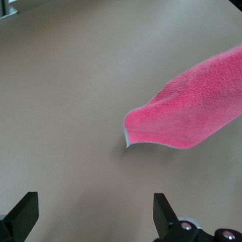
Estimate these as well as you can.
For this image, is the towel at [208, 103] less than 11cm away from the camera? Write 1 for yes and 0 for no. 0
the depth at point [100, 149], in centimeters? 43.2cm
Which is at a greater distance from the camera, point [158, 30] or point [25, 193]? point [158, 30]
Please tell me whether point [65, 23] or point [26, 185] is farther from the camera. point [65, 23]
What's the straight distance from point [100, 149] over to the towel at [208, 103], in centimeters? 24.5cm
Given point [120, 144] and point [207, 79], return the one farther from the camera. point [120, 144]
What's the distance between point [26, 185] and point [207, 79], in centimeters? 33.8cm
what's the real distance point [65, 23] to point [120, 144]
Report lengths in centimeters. 38.1cm
